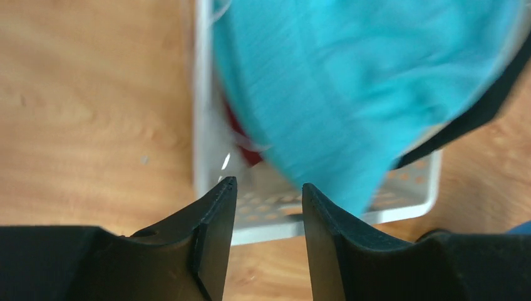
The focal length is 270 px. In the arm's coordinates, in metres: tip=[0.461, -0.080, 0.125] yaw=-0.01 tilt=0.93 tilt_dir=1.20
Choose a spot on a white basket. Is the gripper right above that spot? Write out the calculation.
White basket: at (268, 212)
Going straight down, the gripper lands at: (221, 169)
Gap right in the picture ≈ 0.021 m
Gap up in the picture ≈ -0.028 m
Picture right, in the arm's axes = (cos(yaw), sin(yaw)) = (cos(-0.01), sin(-0.01)) = (1.000, -0.010)
Picture up, in the arm's axes = (-sin(yaw), cos(yaw)) = (0.010, 1.000)
Move = gap right · picture right + gap up · picture up = 0.021 · (1.000, -0.010) + (-0.028) · (0.010, 1.000) = (0.021, -0.028) m
Target = tip + move = (0.461, -0.080) + (0.021, -0.028) = (0.482, -0.108) m
Distance to move = √(0.021² + (-0.028)²) = 0.035 m
Lined up (within 0.02 m)? 0.035 ≥ 0.02, so no
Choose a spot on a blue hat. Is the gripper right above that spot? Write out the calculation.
Blue hat: at (345, 72)
Going straight down, the gripper lands at: (221, 169)
Gap right in the picture ≈ 0.050 m
Gap up in the picture ≈ 0.069 m
Picture right, in the arm's axes = (cos(yaw), sin(yaw)) = (cos(-0.01), sin(-0.01)) = (1.000, -0.010)
Picture up, in the arm's axes = (-sin(yaw), cos(yaw)) = (0.010, 1.000)
Move = gap right · picture right + gap up · picture up = 0.050 · (1.000, -0.010) + 0.069 · (0.010, 1.000) = (0.051, 0.069) m
Target = tip + move = (0.461, -0.080) + (0.051, 0.069) = (0.512, -0.011) m
Distance to move = √(0.051² + 0.069²) = 0.086 m
Lined up (within 0.02 m)? 0.086 ≥ 0.02, so no
